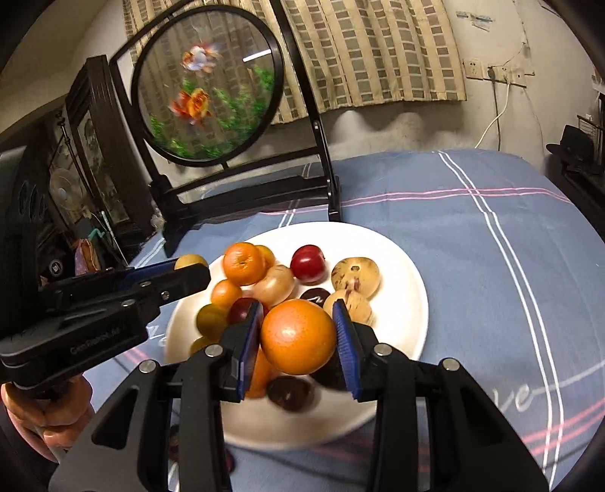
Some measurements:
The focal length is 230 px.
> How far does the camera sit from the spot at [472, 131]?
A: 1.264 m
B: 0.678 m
B
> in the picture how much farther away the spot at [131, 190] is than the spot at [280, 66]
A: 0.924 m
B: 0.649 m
A
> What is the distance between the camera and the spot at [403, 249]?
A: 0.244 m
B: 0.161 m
A
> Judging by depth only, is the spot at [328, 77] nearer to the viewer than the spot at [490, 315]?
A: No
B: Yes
A
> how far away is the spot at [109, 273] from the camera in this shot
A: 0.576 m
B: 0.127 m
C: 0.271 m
B
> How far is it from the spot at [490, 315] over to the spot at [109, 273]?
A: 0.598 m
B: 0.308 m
B
